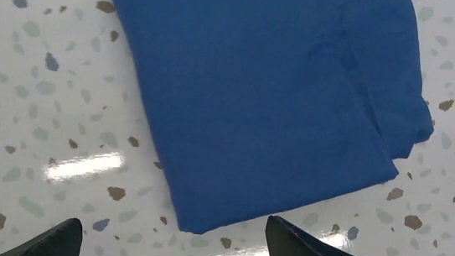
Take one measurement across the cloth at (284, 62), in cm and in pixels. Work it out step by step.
Actual span ~ 26.3 cm
Opposite edges: (143, 101), (415, 27)
Apparent span = sqrt((415 - 143)**2 + (101 - 27)**2) = 282 px
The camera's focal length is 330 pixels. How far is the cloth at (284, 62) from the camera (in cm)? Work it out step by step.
Distance = focal length * actual span / apparent span = 330 * 26.3 / 282 = 30.8 cm
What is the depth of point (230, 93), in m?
0.284
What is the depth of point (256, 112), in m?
0.282
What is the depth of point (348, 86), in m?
0.277
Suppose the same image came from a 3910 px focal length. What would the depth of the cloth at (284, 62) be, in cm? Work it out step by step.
Distance = focal length * actual span / apparent span = 3910 * 26.3 / 282 = 364.7 cm
